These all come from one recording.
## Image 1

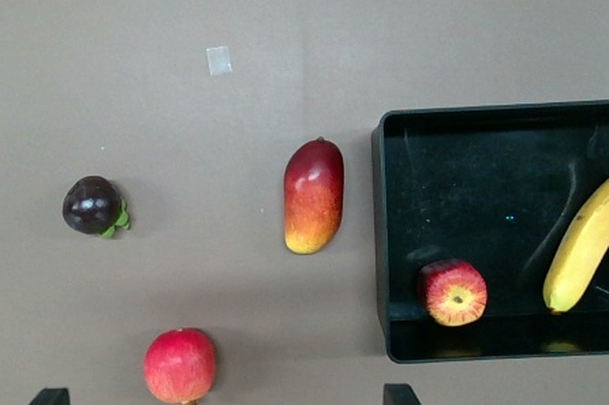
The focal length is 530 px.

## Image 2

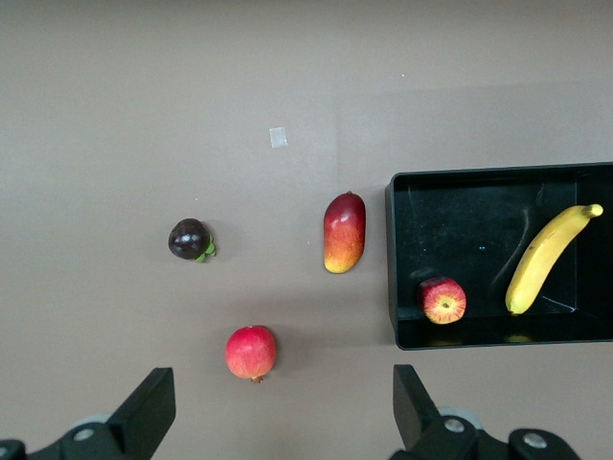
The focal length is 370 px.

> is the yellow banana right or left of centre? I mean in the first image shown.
Right
